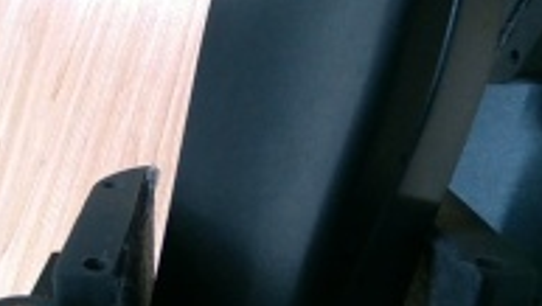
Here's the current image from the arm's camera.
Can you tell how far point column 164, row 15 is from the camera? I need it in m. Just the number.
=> 0.273
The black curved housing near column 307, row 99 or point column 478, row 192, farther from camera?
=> point column 478, row 192
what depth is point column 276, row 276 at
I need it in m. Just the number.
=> 0.068
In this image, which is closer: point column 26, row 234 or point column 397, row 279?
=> point column 397, row 279
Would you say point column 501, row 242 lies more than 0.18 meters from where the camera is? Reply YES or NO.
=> NO.
